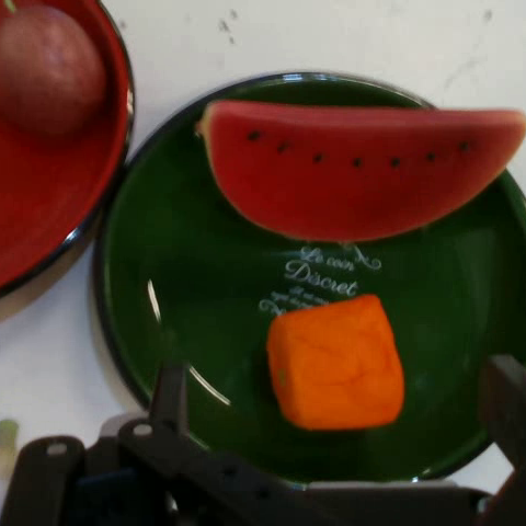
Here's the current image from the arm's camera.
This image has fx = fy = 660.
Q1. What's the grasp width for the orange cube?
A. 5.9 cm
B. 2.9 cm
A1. A.

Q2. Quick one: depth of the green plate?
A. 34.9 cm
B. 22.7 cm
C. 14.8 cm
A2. A.

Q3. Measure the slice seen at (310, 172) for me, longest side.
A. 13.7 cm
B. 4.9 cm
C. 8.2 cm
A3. A.

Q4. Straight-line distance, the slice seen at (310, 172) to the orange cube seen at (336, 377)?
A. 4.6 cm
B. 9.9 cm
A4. B.

